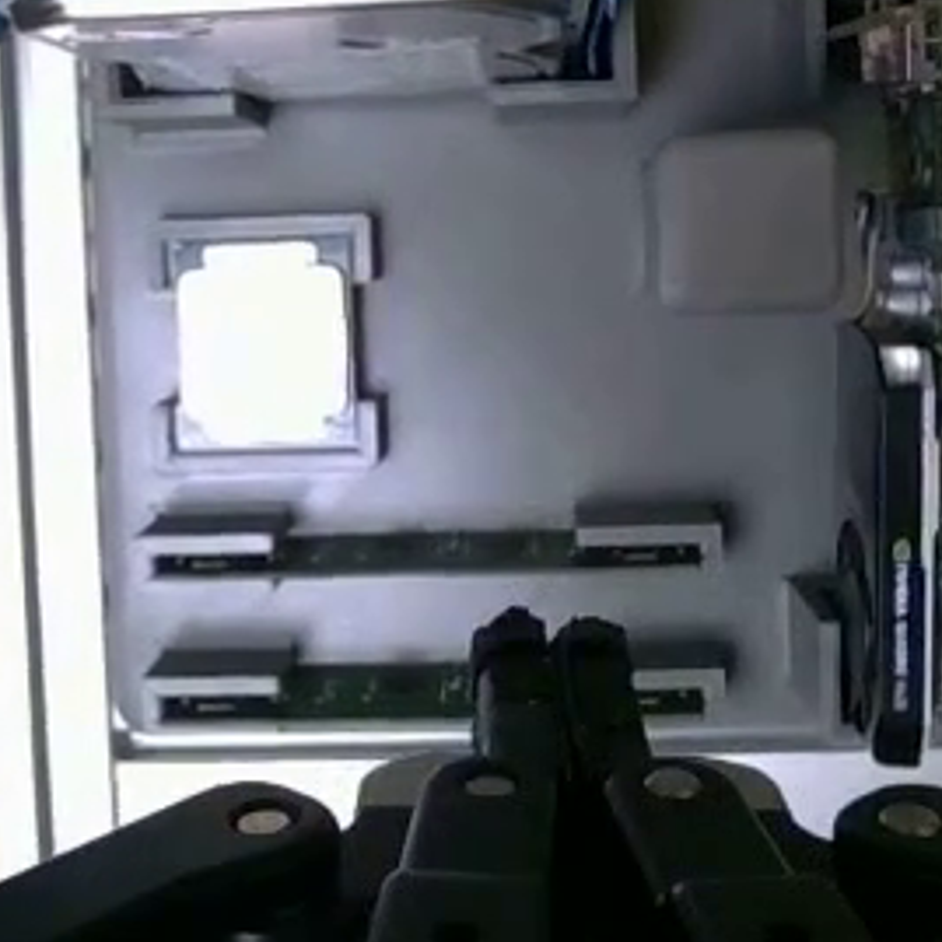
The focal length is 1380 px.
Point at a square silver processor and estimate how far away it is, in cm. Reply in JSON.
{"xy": [271, 400], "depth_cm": 34.6}
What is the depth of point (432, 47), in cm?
25.8
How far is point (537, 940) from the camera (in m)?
0.086
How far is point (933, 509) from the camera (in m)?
0.279
